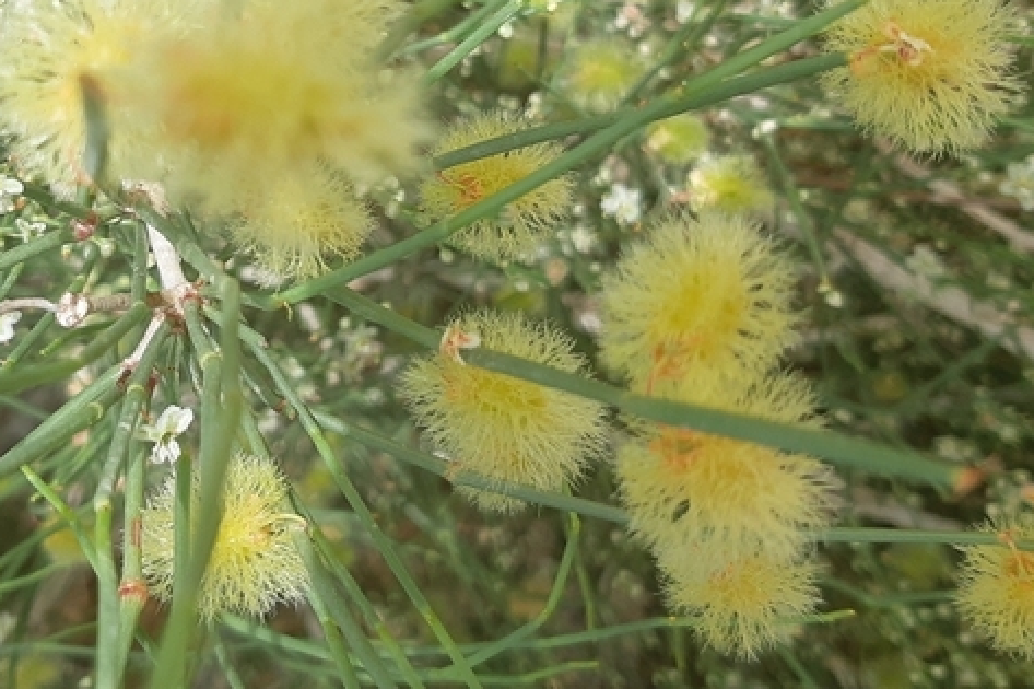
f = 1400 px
<question>the fluffy yellow flower ball at 925,62 vs the round yellow pom-pom flower at 79,60, which is further away</question>
<answer>fluffy yellow flower ball</answer>
<question>The fluffy yellow flower ball at 925,62 from the round yellow pom-pom flower at 79,60, distance in millimetres? Just the number.</question>
<answer>62</answer>
